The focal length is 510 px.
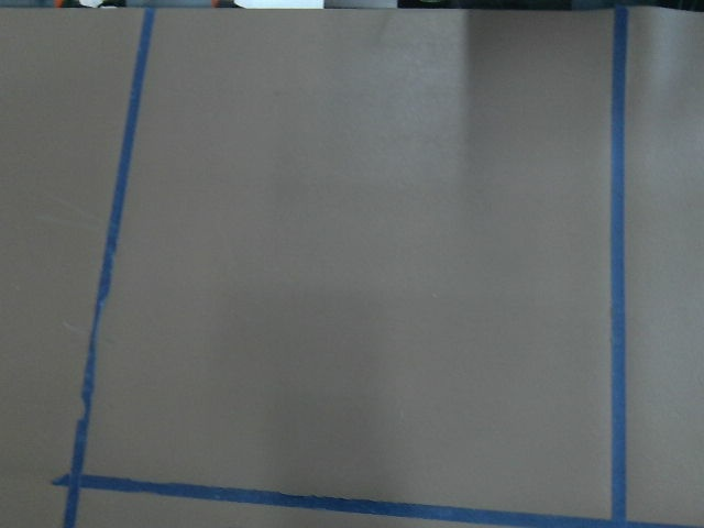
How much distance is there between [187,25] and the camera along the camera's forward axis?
44.5 cm

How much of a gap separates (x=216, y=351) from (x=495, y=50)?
0.333 metres

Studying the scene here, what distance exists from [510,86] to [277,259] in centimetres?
23.5

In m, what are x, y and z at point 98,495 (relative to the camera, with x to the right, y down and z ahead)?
(-0.193, 0.177, 0.385)

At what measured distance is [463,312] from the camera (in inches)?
15.19

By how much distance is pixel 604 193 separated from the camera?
15.45 inches

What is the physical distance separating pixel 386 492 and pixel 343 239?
0.627 ft

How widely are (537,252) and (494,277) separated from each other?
38 millimetres

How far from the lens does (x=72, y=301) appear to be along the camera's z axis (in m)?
0.412

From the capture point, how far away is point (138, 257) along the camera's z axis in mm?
414

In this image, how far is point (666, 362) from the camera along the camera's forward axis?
0.368m

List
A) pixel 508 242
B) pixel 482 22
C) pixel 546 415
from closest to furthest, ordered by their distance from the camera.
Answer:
pixel 546 415 < pixel 508 242 < pixel 482 22

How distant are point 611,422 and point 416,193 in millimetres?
221

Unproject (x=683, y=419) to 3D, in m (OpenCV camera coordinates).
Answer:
(0.235, 0.112, 0.360)

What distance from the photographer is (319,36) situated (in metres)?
0.433

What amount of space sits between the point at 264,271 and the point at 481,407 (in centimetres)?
19.5

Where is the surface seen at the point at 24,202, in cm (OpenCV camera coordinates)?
(-27.9, -5.0, 43.0)

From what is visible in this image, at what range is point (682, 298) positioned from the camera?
0.375 m

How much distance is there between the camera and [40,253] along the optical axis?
0.422m

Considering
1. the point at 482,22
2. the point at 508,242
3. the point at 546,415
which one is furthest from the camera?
the point at 482,22

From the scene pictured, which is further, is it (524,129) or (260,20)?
(260,20)

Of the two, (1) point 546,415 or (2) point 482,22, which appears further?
(2) point 482,22

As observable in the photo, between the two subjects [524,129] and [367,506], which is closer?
[367,506]
